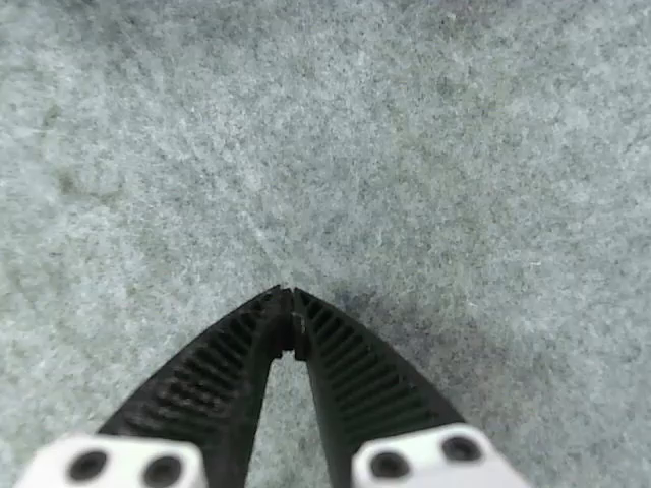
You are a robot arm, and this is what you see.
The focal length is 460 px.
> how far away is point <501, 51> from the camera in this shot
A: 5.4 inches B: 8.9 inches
A
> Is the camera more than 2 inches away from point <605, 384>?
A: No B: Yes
B
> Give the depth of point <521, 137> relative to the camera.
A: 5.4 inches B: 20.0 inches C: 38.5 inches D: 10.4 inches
A
